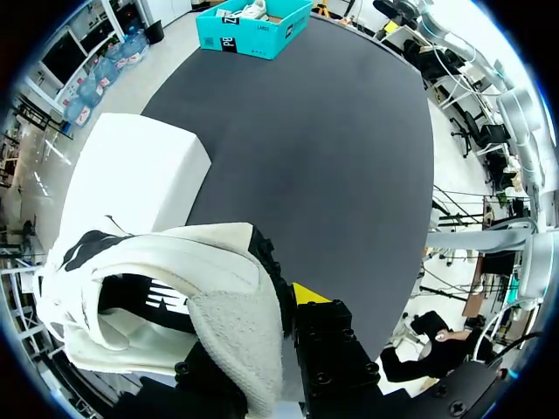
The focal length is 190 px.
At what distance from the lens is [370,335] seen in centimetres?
41.3

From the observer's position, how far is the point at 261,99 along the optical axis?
0.428 meters

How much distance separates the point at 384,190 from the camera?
0.453 metres

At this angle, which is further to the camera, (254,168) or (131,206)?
(254,168)

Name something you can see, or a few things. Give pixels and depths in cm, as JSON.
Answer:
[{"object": "white box", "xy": [131, 183], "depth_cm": 23.4}]

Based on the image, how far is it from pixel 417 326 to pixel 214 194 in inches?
71.90

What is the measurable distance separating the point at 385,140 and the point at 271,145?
1.187 feet

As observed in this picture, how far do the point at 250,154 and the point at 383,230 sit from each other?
394mm

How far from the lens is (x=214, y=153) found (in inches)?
15.73

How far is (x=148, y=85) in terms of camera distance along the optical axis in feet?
1.227

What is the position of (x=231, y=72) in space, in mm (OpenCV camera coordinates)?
(-140, -433, 427)

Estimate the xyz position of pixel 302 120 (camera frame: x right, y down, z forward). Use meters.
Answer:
(0.065, -0.247, 0.437)

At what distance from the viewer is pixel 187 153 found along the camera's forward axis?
0.845 ft

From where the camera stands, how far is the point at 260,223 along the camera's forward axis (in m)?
0.400

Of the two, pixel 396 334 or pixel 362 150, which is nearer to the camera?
pixel 362 150

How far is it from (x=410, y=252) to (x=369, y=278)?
0.175m

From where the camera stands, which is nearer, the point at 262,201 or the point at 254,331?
the point at 254,331

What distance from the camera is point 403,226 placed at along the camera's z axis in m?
0.454
